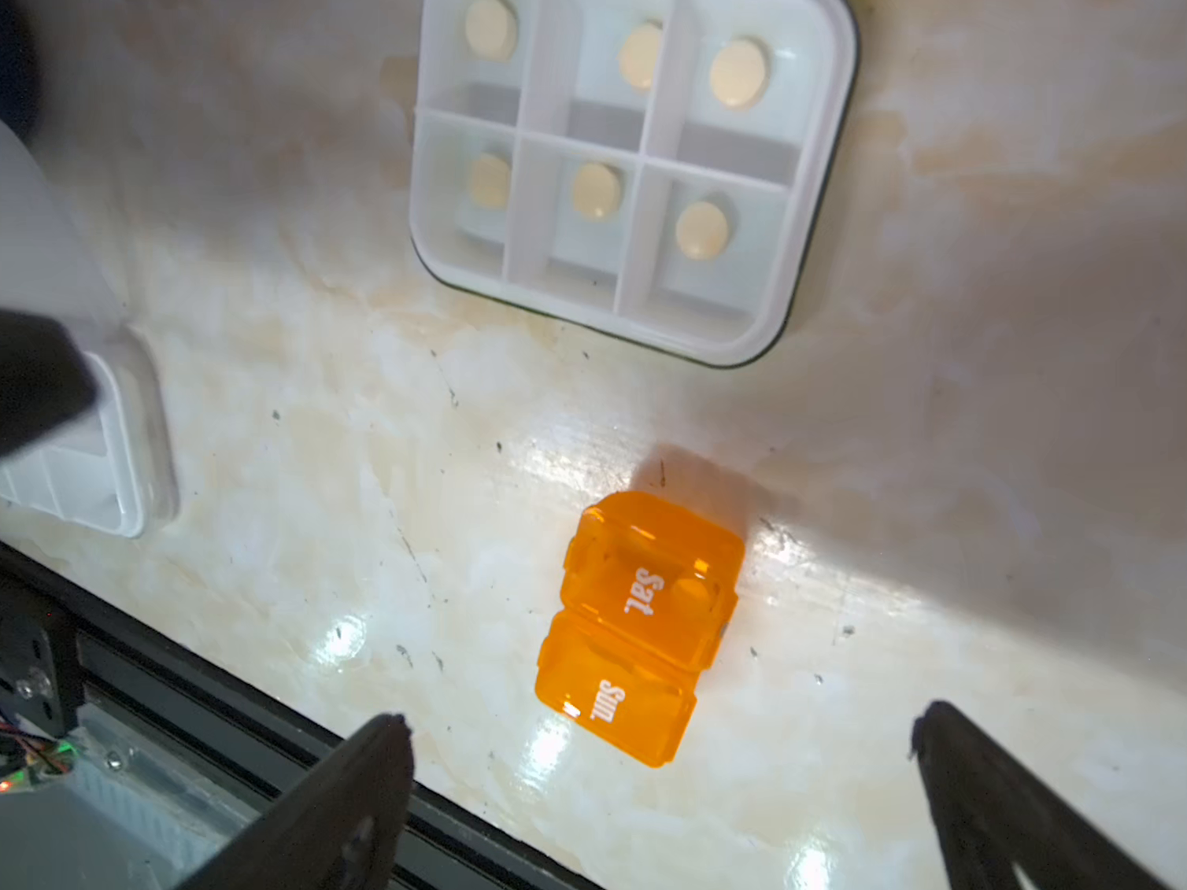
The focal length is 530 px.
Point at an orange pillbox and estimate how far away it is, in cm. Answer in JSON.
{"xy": [637, 629], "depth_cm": 12.8}
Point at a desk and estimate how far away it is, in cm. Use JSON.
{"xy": [1071, 557], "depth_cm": 11.6}
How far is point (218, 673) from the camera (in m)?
0.23
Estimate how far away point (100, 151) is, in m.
0.18
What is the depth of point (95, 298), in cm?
20.0
